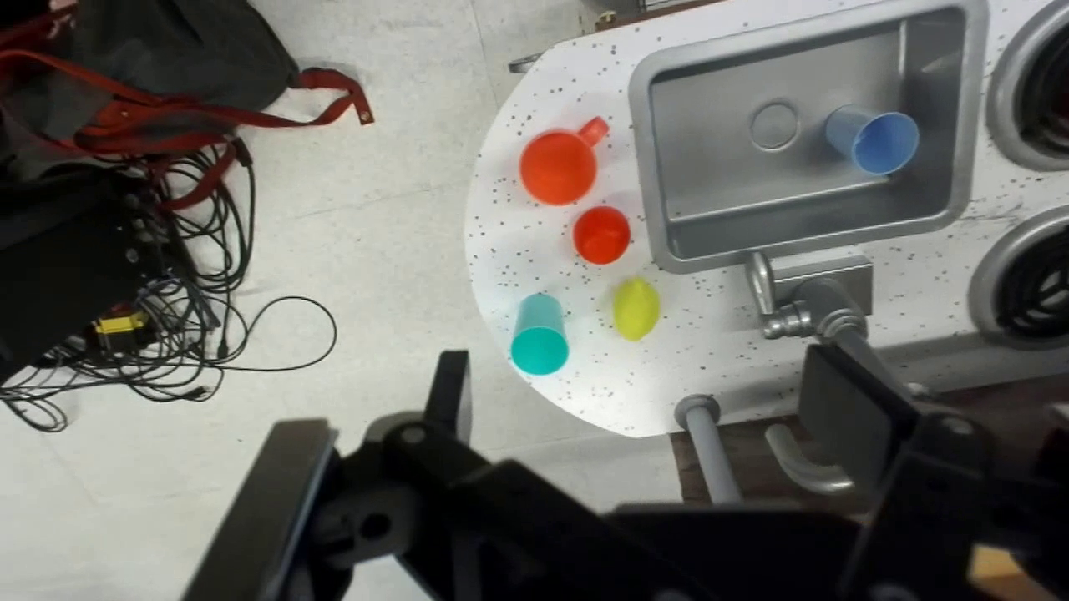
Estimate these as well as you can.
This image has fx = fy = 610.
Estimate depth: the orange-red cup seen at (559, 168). 0.455 meters
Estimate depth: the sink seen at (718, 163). 0.543 meters
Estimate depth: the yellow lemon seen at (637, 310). 0.517 meters
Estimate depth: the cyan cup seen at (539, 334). 0.488 meters
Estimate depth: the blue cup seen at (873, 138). 0.470 meters
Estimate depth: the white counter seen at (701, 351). 0.560 meters
